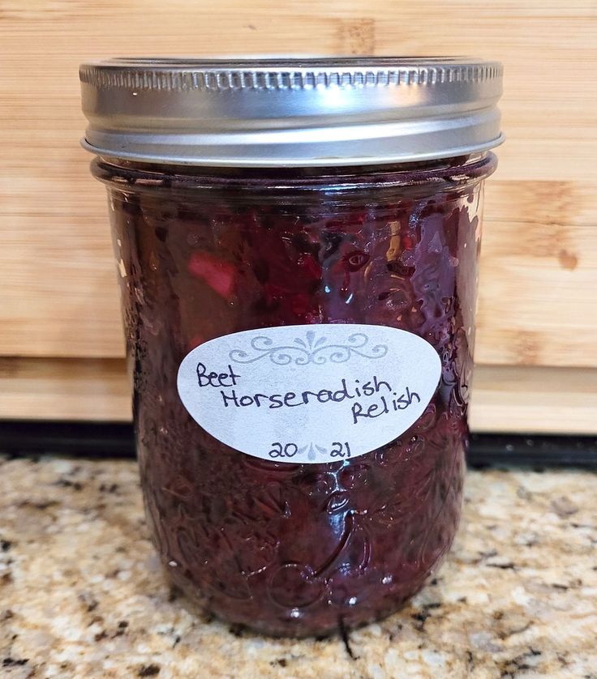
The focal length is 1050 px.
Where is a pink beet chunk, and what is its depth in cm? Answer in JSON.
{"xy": [213, 273], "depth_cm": 18.6}
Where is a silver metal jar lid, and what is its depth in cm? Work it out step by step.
Position in the image: (291, 108)
Edge pixels: (83, 112), (499, 112)
Size in the image = 499 - 83 = 416 px
Physical size ≈ 6.8 cm
Distance = focal length * physical size / size in the image = 1050 * 6.8 / 416 = 17.2 cm
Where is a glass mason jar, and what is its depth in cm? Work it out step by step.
Position in the image: (296, 318)
Edge pixels: (288, 62), (308, 634)
Size in the image = sqrt((308 - 288)^2 + (634 - 62)^2) = 572 px
Physical size ≈ 10.3 cm
Distance = focal length * physical size / size in the image = 1050 * 10.3 / 572 = 18.9 cm
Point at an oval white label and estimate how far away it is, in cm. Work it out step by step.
Position in the image: (309, 390)
Edge pixels: (180, 397), (438, 380)
Size in the image = sqrt((438 - 180)^2 + (397 - 380)^2) = 259 px
Physical size ≈ 4.7 cm
Distance = focal length * physical size / size in the image = 1050 * 4.7 / 259 = 19.1 cm
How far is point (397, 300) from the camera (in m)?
0.19
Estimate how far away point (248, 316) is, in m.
0.19
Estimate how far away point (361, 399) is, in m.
0.19
